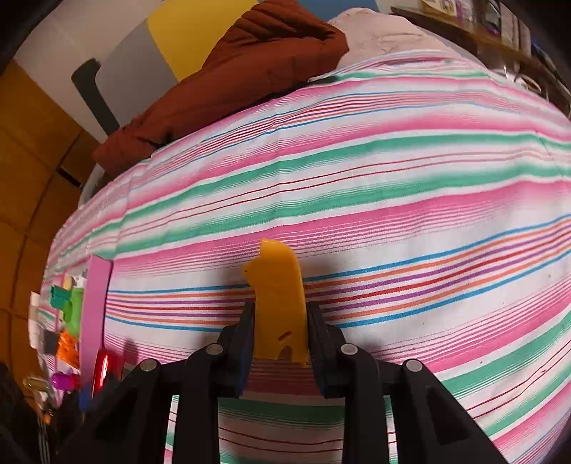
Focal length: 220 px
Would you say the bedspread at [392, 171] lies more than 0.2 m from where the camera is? No
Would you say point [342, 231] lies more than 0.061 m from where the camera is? Yes
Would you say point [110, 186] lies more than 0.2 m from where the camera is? Yes
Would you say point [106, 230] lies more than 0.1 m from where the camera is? Yes
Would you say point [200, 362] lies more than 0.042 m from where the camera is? Yes
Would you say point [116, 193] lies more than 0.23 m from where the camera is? Yes
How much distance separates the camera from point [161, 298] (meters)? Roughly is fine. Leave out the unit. 0.16
